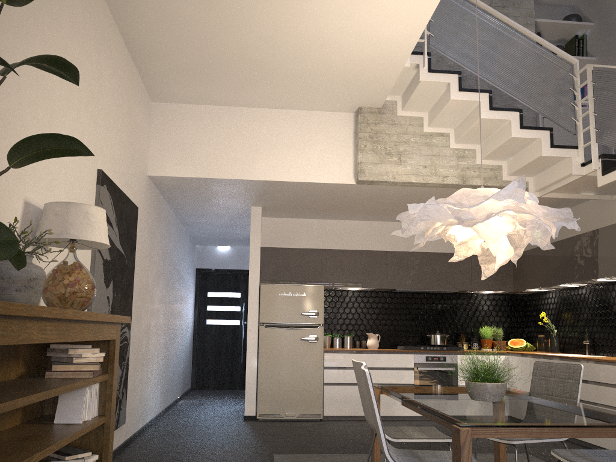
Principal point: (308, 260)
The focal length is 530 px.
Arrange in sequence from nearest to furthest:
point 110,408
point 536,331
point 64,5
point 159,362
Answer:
1. point 110,408
2. point 64,5
3. point 159,362
4. point 536,331

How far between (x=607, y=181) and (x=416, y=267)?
3031 mm

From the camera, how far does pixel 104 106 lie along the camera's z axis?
4.08 m

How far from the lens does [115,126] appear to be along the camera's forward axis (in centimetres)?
438

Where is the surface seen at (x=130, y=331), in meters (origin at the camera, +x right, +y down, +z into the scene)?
(-1.66, 0.66, 4.97)

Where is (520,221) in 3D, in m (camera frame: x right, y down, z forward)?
(1.33, -0.25, 3.34)

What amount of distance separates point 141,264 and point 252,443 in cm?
213

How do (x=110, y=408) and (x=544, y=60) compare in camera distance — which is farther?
(x=544, y=60)

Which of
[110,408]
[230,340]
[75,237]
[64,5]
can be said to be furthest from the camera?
[230,340]

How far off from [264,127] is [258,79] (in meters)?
0.71

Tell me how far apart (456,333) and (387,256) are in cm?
155

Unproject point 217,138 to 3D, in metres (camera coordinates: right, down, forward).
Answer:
(-0.99, -1.32, 5.80)

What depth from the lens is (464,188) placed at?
3077mm

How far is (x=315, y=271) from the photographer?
7.25 m

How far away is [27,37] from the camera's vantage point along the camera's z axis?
2.73 m

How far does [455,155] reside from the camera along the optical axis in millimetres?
5830

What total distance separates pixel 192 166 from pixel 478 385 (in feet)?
12.7

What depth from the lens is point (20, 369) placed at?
8.74 ft

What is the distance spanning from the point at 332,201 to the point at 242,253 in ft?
13.2

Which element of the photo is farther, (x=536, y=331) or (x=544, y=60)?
(x=536, y=331)

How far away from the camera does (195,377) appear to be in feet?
32.9

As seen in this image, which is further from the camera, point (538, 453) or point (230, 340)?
point (230, 340)

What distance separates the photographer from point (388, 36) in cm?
444
